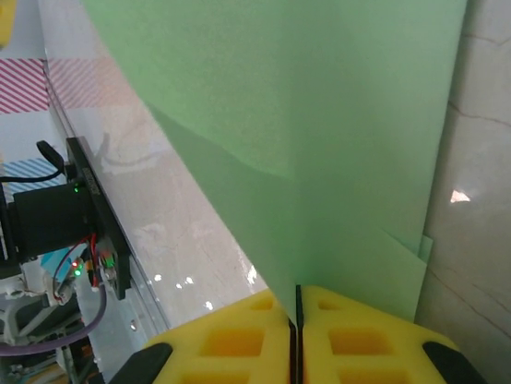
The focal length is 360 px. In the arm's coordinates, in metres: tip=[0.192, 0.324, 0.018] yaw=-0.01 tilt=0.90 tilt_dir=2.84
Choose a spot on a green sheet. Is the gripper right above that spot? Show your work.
Green sheet: pixel (291, 66)
Spot straight below the gripper: (328, 288)
Offset right in the image ~ -0.004 m
Offset up in the image ~ 0.059 m
Image right, in the arm's axes = (cos(yaw), sin(yaw)) = (cos(-0.01), sin(-0.01)) = (1.000, -0.010)
Image up, in the arm's axes = (-sin(yaw), cos(yaw)) = (0.010, 1.000)
Move = offset right * image right + offset up * image up = -0.004 * (1.000, -0.010) + 0.059 * (0.010, 1.000) = (-0.003, 0.059) m
Target = tip + move = (0.192, 0.324) + (-0.003, 0.059) = (0.189, 0.383) m
Distance to move = sqrt((-0.003)**2 + 0.059**2) = 0.059 m
Lined up (within 0.02 m)? 0.059 >= 0.02, so no
